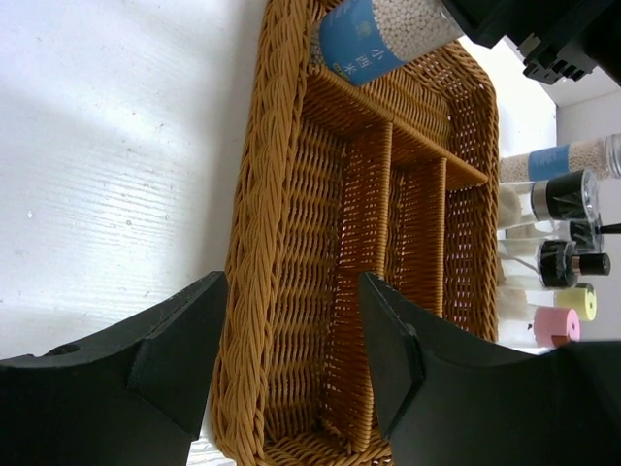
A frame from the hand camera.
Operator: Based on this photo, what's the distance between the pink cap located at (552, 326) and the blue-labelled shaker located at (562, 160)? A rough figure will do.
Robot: 9 in.
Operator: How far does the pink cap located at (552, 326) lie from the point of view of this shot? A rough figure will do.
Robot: 17 in.
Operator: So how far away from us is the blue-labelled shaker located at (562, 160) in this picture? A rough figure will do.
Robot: 20 in.
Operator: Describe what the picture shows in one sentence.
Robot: A brown woven basket with several compartments sits on a white surface, with a blue-labelled container at its far end, a row of capped containers to its right and black gripper parts around it.
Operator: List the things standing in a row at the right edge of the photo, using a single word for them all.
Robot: Containers
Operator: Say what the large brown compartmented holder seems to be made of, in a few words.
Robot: Woven wicker
